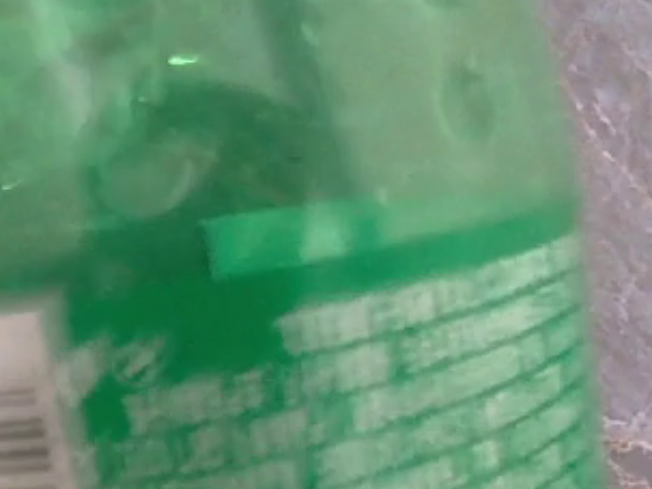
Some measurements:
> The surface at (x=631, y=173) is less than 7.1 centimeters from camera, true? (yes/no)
No
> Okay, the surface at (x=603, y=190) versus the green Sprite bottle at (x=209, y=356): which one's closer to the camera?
The green Sprite bottle at (x=209, y=356)
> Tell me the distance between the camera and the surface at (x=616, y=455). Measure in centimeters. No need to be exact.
Roughly 13 centimeters
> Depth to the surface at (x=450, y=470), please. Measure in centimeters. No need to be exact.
Roughly 5 centimeters
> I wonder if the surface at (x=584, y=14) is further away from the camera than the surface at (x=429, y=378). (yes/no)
Yes
